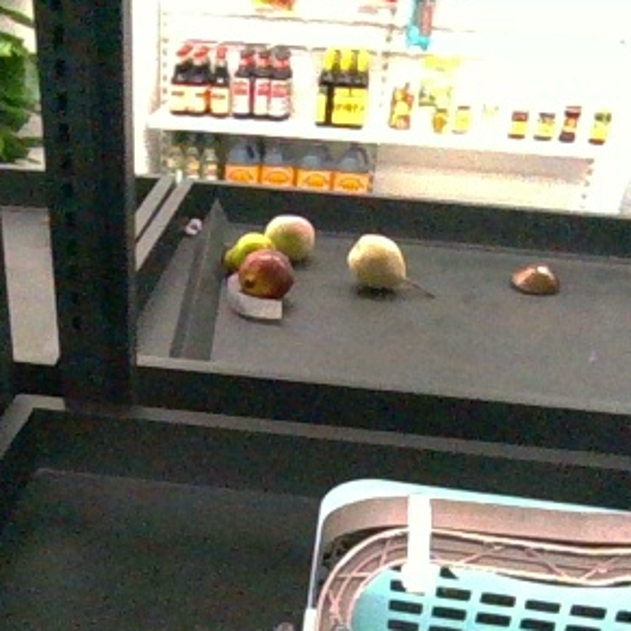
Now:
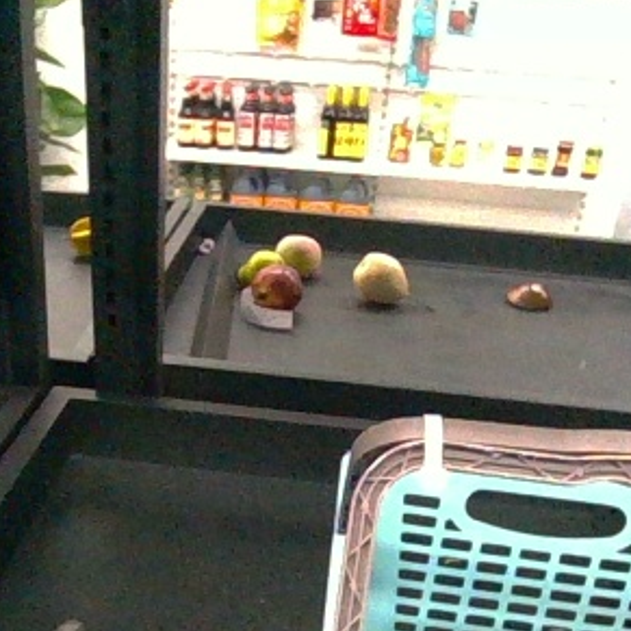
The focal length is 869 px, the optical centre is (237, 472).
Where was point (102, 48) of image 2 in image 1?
[56, 22]
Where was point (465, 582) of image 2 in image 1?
out of view
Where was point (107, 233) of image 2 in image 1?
[69, 227]
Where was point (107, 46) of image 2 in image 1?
[61, 19]
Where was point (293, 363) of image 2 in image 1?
[281, 360]
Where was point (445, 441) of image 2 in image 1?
[434, 529]
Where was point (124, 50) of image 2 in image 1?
[81, 23]
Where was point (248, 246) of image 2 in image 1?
[237, 226]
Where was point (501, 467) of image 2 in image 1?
[504, 561]
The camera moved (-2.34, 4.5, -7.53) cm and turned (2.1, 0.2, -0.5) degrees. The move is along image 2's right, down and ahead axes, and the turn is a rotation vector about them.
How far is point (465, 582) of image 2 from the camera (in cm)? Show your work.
In image 1: out of view, so can't triangulate
Depth ≈ 61.0 cm
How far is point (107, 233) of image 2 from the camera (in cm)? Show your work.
In image 1: (69, 227)
Lens distortion: small
With the camera's turn undone = (69, 227) rotated by (-2.1, -0.2, 0.5) degrees = (69, 259)
Parallax in x = 69 − 107 = -38 px
Pixels from centre = 69 − 237 = -168 px
Depth = (focal length × move right − pixels from centre × move ahead) / parallax = (869 × (-2.34) − (-168) × (-7.53)) / (-38) = (-2033.46 − 1265.04) / (-38) = -3298.5 / (-38) = 86.8 cm
